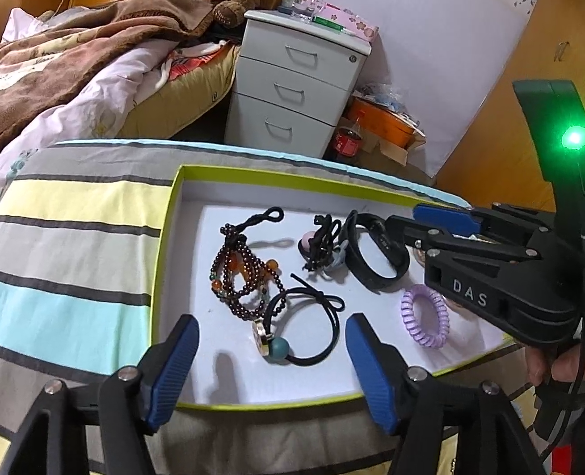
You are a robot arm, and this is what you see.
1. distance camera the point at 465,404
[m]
0.056m
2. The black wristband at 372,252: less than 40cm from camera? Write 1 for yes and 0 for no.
1
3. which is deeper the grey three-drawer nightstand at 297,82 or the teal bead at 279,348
the grey three-drawer nightstand
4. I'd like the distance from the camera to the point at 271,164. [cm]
25.4cm
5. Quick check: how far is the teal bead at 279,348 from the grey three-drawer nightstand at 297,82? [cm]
85.9cm
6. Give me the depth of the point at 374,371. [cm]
7.9cm
